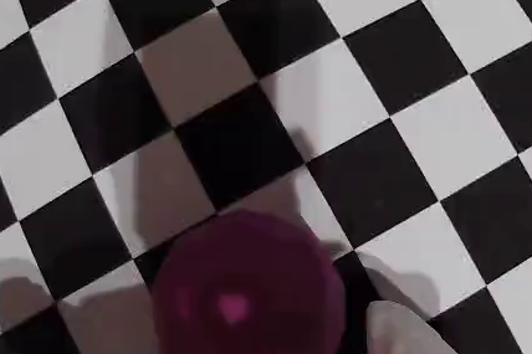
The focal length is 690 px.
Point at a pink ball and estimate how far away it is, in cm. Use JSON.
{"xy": [249, 288], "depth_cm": 11.0}
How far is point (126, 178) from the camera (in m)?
0.140
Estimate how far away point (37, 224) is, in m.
0.139
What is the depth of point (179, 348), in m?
0.111
